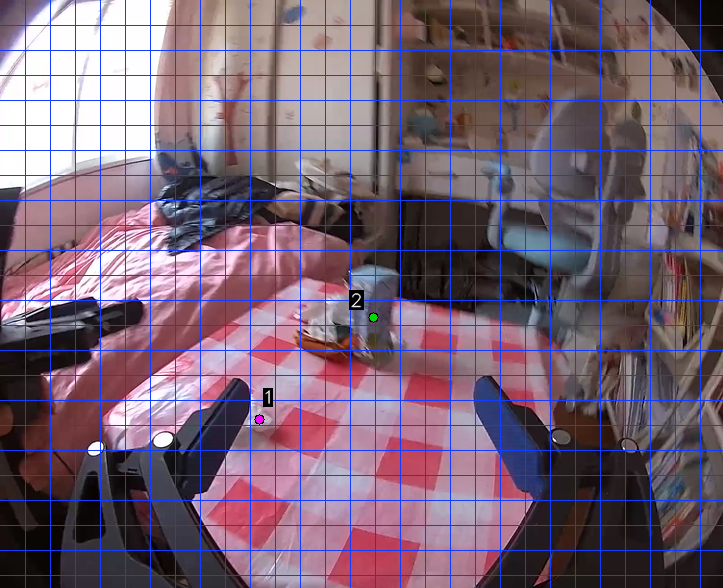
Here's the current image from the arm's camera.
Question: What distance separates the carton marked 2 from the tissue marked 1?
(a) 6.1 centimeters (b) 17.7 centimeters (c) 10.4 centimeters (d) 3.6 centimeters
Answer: b

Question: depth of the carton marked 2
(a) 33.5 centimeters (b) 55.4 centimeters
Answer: a

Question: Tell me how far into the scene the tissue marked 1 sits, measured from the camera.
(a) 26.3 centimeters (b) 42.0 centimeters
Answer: a

